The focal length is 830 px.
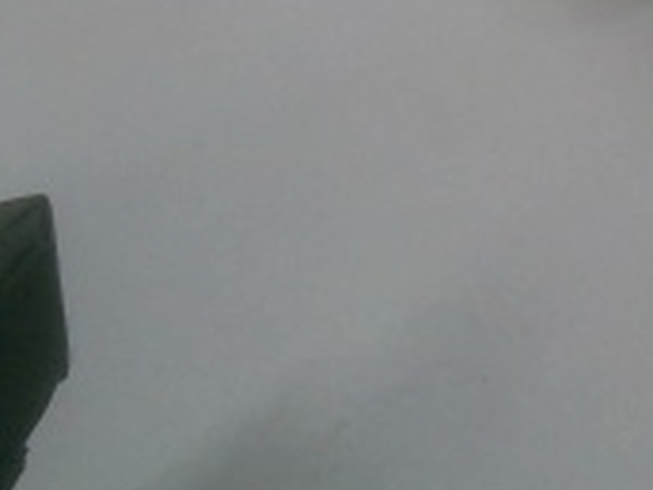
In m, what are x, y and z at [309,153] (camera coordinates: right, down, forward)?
(-0.004, -0.020, 0.182)

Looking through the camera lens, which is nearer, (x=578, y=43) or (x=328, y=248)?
(x=328, y=248)

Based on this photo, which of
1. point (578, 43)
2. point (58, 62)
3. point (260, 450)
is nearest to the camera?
point (260, 450)

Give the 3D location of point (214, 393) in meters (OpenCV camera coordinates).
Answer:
(-0.019, 0.026, 0.147)

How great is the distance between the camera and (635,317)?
0.168m

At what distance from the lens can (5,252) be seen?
0.265 feet

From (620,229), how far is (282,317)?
79 mm

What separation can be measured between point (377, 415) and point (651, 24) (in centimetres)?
14.9

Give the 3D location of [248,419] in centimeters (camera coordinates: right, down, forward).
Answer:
(-1.3, 3.0, 14.4)

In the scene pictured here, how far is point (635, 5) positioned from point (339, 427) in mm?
161

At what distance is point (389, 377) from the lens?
6.00 inches

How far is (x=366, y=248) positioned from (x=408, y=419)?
37 mm

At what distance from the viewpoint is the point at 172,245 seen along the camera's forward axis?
0.537 feet

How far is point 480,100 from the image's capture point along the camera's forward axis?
0.658ft

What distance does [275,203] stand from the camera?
0.173 metres

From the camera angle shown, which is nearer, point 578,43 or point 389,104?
point 389,104

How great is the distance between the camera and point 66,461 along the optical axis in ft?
0.447

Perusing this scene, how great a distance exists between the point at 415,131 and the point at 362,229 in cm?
3.3

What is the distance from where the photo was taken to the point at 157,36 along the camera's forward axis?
0.654 ft

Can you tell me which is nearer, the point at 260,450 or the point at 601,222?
the point at 260,450

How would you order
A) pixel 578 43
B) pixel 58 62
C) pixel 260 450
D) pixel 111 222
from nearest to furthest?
pixel 260 450 < pixel 111 222 < pixel 58 62 < pixel 578 43

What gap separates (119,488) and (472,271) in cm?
7.9

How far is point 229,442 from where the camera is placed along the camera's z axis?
0.141 m
